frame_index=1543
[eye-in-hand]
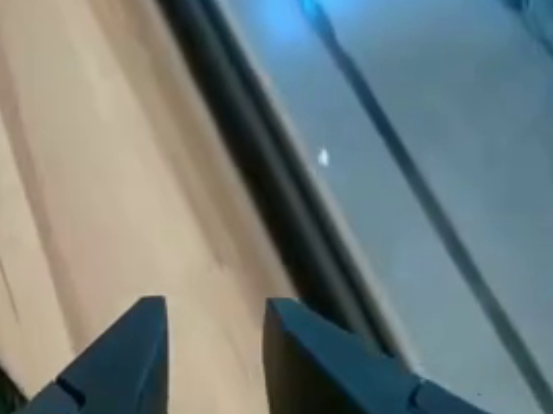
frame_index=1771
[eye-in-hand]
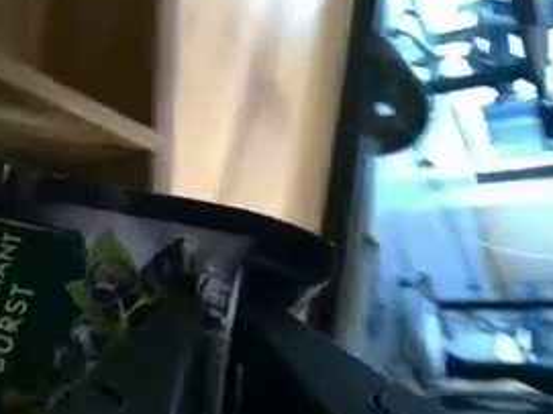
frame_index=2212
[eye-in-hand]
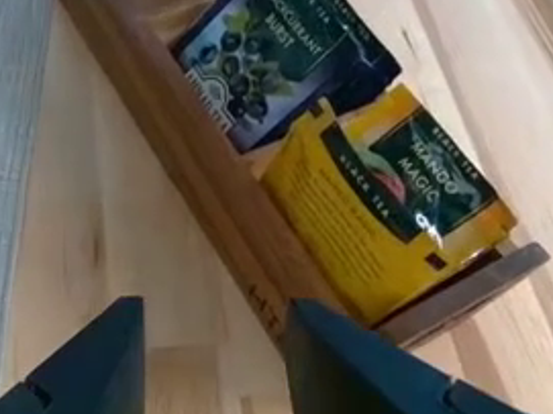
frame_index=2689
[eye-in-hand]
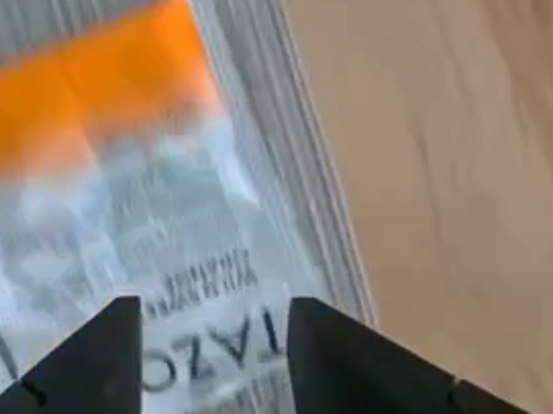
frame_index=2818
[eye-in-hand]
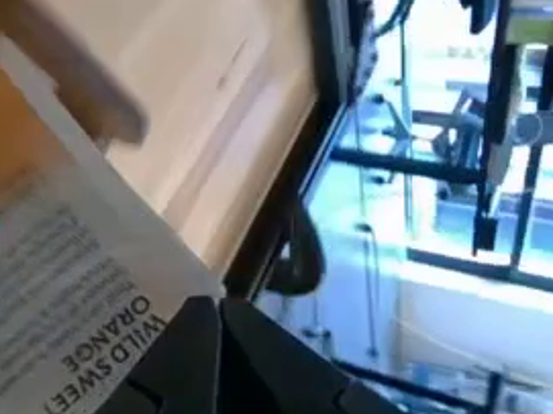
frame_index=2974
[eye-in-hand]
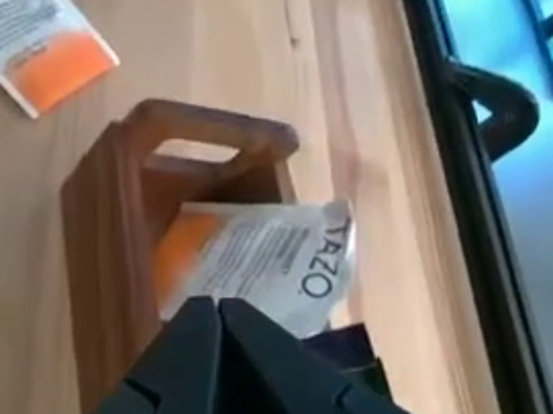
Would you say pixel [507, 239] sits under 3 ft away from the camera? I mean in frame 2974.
Yes.
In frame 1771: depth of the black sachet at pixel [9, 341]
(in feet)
0.4
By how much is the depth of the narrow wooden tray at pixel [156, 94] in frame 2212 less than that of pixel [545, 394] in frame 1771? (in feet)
9.2
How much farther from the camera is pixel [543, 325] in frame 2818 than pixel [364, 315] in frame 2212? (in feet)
12.8
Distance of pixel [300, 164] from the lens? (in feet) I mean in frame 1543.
0.9
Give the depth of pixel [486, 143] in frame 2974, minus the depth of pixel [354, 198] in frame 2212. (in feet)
0.9
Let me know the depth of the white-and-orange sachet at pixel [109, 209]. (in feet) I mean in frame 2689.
0.5
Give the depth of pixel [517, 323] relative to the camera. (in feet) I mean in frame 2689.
0.5
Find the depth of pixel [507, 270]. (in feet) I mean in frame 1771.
15.2
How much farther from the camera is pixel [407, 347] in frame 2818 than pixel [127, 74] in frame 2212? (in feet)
13.4
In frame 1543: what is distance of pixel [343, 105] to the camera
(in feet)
6.4
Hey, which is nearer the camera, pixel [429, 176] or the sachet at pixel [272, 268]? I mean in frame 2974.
sachet at pixel [272, 268]
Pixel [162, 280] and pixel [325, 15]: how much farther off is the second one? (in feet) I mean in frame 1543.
6.4
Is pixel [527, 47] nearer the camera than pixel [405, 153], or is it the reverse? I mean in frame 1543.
pixel [405, 153]
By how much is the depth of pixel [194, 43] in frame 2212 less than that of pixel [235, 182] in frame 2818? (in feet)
0.5
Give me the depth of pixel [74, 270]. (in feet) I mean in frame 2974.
0.8
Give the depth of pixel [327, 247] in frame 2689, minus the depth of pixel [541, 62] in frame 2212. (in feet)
-0.8
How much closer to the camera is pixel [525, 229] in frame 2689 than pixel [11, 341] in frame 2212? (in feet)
0.3
